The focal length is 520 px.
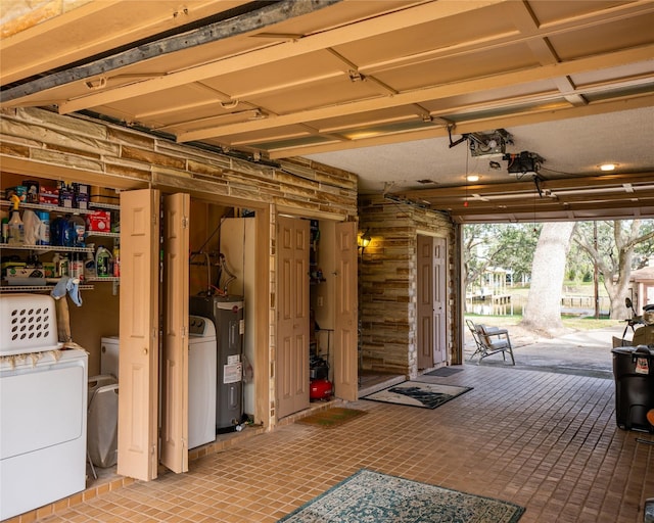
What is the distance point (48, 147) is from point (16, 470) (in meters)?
2.05

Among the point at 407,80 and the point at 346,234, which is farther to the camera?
the point at 346,234

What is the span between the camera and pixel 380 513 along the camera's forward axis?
11.2 feet

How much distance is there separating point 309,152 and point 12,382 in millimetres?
2950

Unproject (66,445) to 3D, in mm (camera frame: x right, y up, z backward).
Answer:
(-1749, -1240, -3527)

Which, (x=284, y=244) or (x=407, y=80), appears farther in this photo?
(x=284, y=244)

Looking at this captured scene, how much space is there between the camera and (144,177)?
4.07 m

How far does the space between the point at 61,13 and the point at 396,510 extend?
333cm

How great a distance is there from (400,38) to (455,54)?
34cm

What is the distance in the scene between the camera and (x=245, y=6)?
7.14 ft

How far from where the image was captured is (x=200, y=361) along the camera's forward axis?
466 centimetres

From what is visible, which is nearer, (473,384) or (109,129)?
(109,129)

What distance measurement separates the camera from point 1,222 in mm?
4012

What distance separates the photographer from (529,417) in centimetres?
586

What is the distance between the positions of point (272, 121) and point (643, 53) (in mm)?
2286

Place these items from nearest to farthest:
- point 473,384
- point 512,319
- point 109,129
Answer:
point 109,129 → point 473,384 → point 512,319

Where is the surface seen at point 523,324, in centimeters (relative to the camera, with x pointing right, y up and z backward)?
(637, -204, -1700)

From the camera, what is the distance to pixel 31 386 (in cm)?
335

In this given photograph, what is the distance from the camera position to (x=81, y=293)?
4727 millimetres

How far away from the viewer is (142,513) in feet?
11.3

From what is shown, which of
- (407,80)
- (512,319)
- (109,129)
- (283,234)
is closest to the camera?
(407,80)

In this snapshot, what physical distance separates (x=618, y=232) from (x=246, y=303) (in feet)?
55.1

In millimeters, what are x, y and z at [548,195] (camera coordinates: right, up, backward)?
(3173, 945, -7523)
